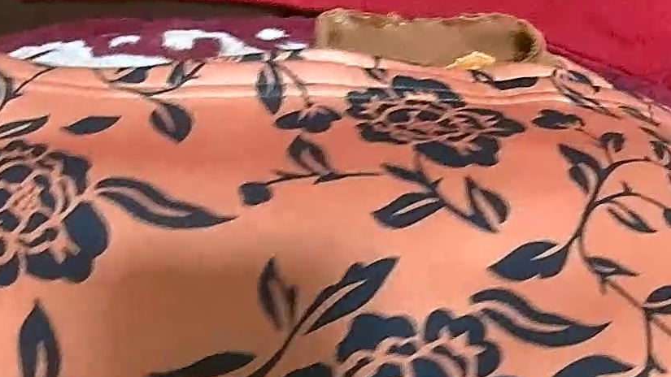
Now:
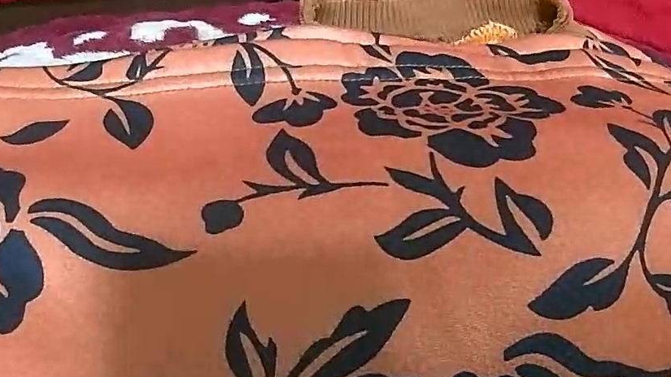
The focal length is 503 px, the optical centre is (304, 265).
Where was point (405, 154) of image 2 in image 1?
[396, 156]
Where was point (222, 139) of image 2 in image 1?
[250, 138]
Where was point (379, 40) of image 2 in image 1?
[379, 63]
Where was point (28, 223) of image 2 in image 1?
[95, 196]
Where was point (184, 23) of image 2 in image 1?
[209, 34]
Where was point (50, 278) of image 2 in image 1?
[114, 238]
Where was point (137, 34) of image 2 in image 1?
[168, 41]
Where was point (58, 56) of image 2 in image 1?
[97, 56]
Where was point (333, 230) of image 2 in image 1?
[340, 213]
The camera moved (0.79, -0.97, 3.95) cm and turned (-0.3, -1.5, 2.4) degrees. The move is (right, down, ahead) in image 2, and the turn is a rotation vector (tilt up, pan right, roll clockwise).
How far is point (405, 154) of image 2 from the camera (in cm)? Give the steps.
Match in image 1: (396, 156)
Lens distortion: small
Without the rotation = (396, 156) rotated by (0.3, 1.5, -2.4) degrees = (405, 149)
Parallax in y = 149 − 154 = -5 px, too small to triangulate
Estimated depth ≈ 13.5 cm
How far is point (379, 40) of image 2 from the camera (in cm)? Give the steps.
Match in image 1: (379, 63)
Lens distortion: too large to triangulate
Estimated depth ≈ 18.4 cm
